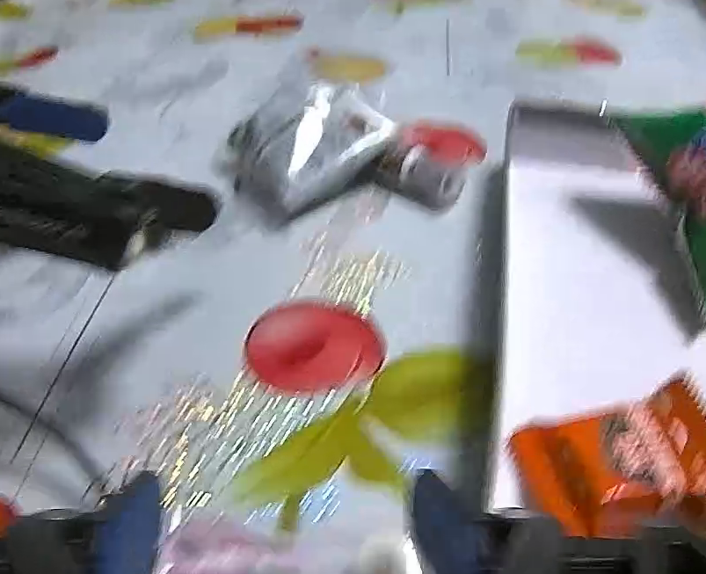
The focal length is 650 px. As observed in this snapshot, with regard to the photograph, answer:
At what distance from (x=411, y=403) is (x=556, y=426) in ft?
0.193

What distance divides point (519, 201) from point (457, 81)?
164mm

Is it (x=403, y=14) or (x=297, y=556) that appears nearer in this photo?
(x=297, y=556)

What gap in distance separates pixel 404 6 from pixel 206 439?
498mm

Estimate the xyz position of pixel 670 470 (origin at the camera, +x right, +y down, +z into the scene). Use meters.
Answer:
(0.100, 0.055, 0.182)

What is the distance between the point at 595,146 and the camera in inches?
13.46

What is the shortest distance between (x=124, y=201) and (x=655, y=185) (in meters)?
0.231

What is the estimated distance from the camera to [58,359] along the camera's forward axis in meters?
0.261

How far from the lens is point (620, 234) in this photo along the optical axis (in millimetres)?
308

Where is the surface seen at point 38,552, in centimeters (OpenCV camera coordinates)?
(-4.0, 3.4, 7.3)

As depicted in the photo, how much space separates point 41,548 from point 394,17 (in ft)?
1.886

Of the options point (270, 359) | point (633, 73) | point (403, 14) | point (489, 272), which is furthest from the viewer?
point (403, 14)

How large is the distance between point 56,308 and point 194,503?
5.20 inches

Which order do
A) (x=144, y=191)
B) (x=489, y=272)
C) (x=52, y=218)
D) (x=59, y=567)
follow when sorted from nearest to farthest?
(x=59, y=567)
(x=52, y=218)
(x=144, y=191)
(x=489, y=272)

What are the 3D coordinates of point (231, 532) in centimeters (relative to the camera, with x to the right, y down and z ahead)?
(-3.9, 8.0, 20.1)

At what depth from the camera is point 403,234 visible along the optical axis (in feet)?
1.041

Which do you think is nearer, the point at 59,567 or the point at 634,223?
the point at 59,567

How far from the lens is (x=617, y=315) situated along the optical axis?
26.7cm

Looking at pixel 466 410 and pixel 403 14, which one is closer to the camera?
pixel 466 410

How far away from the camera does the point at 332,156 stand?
0.330 meters

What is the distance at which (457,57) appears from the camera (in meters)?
0.491

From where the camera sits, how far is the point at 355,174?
35.8cm

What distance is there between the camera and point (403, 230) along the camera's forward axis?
1.052ft
